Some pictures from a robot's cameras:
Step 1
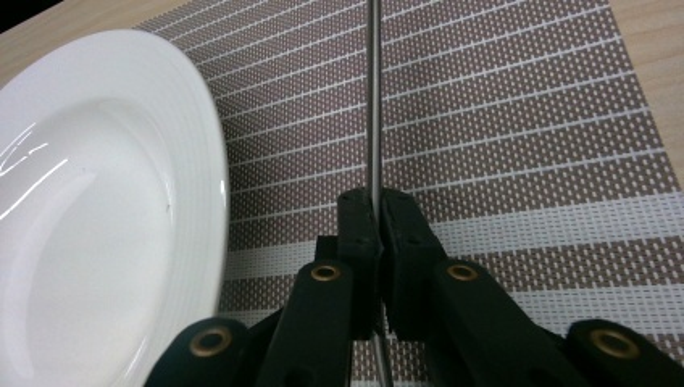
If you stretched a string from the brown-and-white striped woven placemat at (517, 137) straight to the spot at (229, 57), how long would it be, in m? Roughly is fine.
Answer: It comes to 0.14 m.
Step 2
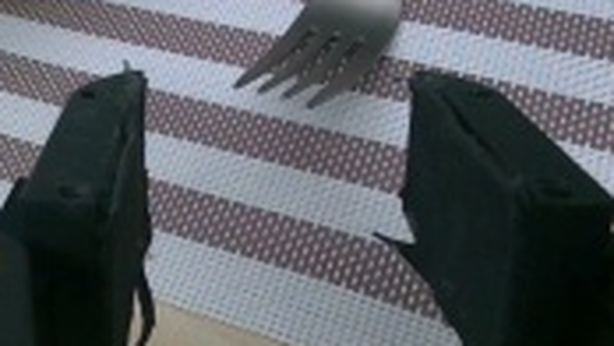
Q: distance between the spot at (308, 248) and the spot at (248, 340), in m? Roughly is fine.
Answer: ~0.02 m
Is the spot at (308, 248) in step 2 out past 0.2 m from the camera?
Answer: No
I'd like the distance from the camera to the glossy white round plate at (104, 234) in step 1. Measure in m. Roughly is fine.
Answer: Close to 0.16 m.
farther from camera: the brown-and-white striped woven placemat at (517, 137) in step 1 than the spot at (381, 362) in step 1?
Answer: Yes
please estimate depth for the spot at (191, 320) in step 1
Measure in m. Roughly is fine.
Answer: About 0.09 m.
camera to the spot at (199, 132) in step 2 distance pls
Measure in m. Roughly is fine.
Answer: Around 0.18 m.
